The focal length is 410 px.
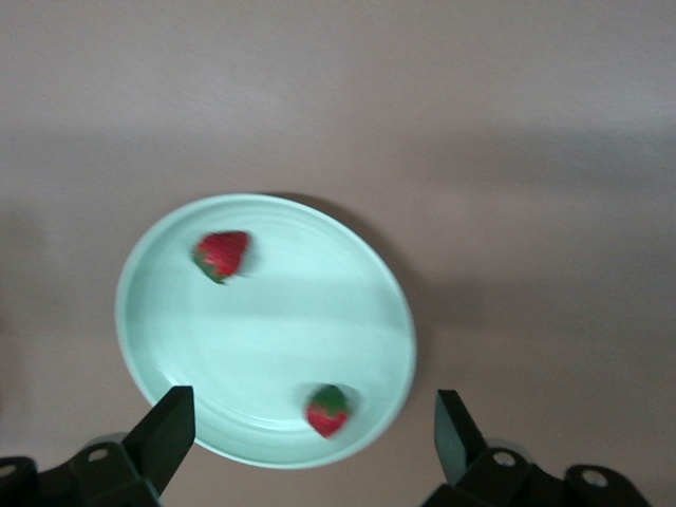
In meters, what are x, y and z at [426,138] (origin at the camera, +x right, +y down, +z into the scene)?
(0.050, -0.070, 0.241)

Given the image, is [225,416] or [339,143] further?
[225,416]

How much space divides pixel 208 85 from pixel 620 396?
0.336 m

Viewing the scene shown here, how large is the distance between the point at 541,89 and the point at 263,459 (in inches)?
11.93

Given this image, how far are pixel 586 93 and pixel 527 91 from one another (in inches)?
1.24

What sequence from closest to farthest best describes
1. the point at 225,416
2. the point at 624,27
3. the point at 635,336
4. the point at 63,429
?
the point at 624,27 → the point at 635,336 → the point at 225,416 → the point at 63,429

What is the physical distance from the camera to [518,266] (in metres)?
0.257

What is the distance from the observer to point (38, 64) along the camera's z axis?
257 mm

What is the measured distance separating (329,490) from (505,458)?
27.1 cm

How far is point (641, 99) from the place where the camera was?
8.70 inches

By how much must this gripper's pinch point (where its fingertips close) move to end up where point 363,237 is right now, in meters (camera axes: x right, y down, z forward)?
(0.025, -0.076, 0.099)

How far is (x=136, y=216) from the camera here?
11.02 inches

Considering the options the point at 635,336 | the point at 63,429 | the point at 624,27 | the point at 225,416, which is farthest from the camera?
the point at 63,429

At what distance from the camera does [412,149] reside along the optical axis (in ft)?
0.800

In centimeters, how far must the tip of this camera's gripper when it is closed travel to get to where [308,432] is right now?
15.0

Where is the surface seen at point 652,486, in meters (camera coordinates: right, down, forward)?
(0.222, 0.163, 0.291)

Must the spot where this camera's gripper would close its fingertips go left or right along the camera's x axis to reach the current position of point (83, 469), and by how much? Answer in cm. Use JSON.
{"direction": "left", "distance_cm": 5.2}

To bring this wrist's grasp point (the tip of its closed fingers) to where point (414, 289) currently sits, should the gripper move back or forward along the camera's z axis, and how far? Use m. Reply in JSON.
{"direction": "forward", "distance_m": 0.106}

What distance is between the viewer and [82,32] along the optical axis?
24.8cm

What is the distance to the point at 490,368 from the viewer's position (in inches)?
11.01

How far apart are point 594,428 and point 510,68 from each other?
0.808ft

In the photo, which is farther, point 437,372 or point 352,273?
point 437,372

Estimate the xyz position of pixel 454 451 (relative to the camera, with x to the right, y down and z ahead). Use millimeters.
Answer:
(35, 59, 125)

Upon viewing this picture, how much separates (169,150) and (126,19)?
0.256 feet

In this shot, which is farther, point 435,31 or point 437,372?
point 437,372

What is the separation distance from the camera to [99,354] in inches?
12.58

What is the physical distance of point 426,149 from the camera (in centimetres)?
24.3
